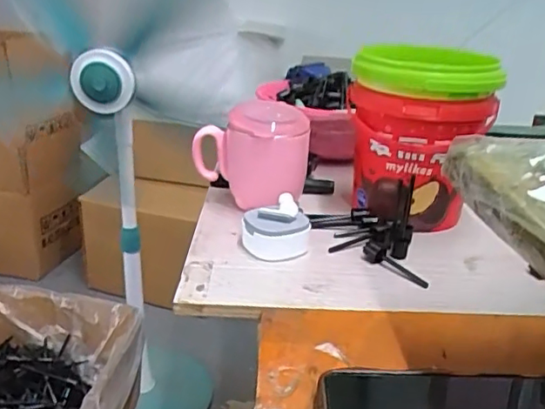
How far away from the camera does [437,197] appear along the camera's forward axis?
1.693 feet

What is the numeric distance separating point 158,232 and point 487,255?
1199 millimetres

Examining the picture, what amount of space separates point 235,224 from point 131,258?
71.0 cm

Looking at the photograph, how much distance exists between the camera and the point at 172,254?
1587 mm

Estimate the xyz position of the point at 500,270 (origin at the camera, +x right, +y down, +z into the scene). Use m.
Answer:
(0.194, 0.056, 0.483)

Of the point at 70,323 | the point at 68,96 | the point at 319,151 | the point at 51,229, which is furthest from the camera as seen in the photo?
the point at 51,229

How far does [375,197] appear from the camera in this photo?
1.747 ft

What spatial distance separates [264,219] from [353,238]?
89mm

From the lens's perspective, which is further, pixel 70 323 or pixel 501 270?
pixel 70 323

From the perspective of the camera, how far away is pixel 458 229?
53.9 centimetres

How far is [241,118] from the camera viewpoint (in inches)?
20.87

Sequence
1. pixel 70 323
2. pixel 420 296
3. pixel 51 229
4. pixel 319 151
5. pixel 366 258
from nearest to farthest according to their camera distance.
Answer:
pixel 420 296 < pixel 366 258 < pixel 319 151 < pixel 70 323 < pixel 51 229

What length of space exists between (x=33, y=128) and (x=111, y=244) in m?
0.420

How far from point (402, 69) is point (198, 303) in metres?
0.257

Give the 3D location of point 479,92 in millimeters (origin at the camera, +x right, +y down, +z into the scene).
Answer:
(176, -95, 482)

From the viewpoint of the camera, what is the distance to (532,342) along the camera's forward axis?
0.369m

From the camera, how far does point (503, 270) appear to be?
482 millimetres

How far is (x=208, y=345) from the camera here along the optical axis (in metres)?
1.508

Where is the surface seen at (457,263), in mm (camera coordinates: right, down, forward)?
(158, 50, 485)

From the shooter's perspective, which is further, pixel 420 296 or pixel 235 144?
pixel 235 144

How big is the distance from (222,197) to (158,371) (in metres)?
0.829

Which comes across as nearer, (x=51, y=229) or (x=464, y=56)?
(x=464, y=56)

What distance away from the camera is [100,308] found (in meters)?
0.861
